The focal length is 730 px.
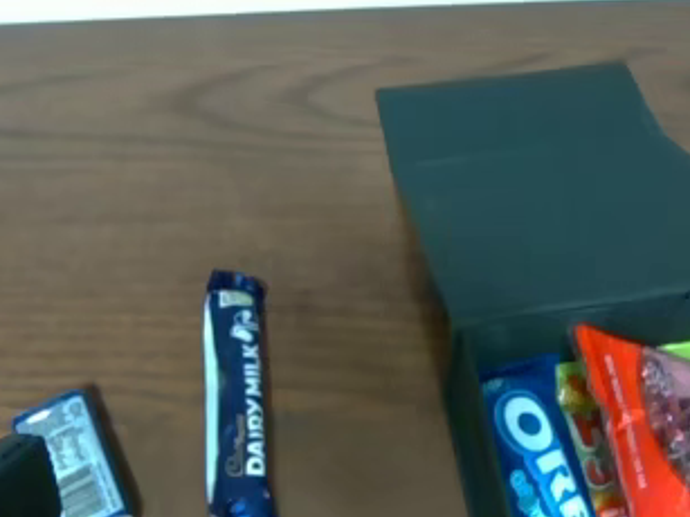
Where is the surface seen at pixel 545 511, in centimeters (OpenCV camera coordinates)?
(9.1, 11.5, 33.3)

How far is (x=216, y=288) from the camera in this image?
16.84 inches

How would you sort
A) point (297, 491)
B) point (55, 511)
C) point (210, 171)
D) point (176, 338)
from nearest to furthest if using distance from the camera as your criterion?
point (55, 511)
point (297, 491)
point (176, 338)
point (210, 171)

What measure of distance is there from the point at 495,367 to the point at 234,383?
0.454 ft

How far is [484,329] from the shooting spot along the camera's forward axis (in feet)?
1.149

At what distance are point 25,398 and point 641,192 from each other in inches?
15.26

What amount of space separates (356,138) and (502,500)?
289mm

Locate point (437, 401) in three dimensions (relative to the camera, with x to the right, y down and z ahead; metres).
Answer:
(0.053, 0.080, 0.414)

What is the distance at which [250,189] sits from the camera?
499 millimetres

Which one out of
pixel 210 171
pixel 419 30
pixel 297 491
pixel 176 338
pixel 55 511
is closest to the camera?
pixel 55 511

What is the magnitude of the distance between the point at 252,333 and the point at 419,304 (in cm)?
10.3

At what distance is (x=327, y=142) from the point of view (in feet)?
1.706

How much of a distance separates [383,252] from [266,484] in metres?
0.164

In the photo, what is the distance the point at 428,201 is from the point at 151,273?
0.589 feet

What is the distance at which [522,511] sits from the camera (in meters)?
0.336

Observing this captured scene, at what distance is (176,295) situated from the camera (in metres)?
0.457

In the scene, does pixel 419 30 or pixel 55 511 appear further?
pixel 419 30

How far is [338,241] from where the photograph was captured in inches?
18.66

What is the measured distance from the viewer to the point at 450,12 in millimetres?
593

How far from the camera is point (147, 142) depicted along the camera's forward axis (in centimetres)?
52.5

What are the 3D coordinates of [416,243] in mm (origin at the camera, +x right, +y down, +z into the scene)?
(47, -10, 471)

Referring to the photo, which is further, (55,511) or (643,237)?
(643,237)
